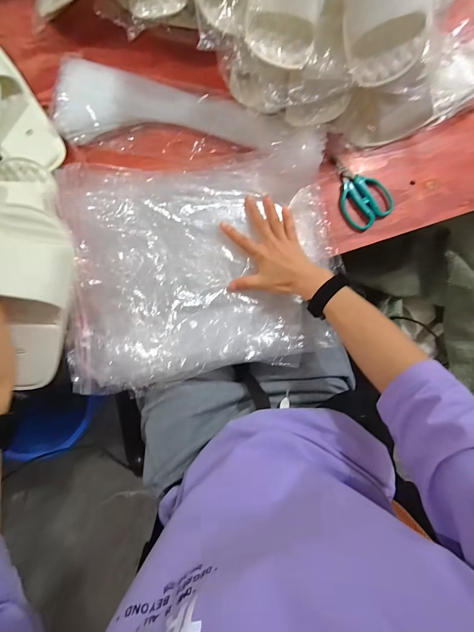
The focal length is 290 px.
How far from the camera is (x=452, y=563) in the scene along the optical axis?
205 mm

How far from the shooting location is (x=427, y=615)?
0.625ft

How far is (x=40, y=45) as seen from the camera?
47.3cm

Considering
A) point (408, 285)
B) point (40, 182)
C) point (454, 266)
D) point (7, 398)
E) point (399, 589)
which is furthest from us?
point (408, 285)

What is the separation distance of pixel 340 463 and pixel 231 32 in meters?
0.59

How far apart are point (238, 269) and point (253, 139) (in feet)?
0.70

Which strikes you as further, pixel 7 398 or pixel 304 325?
pixel 304 325

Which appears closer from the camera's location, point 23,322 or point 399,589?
point 399,589

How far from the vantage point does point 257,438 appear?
1.159 ft

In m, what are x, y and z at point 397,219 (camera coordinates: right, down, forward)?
(0.276, -0.166, 0.495)

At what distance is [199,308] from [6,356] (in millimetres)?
245

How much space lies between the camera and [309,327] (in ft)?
1.58

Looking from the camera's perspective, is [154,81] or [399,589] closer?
[399,589]

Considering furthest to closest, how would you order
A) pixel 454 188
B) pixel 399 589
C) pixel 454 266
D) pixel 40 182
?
pixel 454 266, pixel 454 188, pixel 40 182, pixel 399 589

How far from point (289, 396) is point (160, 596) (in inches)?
10.90

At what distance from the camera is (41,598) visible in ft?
2.67

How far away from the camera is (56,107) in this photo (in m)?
0.45

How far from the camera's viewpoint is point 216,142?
1.563 feet

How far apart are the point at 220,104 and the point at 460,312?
0.67m

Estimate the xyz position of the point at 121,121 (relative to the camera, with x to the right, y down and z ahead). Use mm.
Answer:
(-187, -314, 467)

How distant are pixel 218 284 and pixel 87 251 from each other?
20.0cm

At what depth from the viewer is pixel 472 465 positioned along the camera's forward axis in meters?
0.23

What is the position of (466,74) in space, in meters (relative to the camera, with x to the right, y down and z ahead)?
(0.375, -0.394, 0.473)
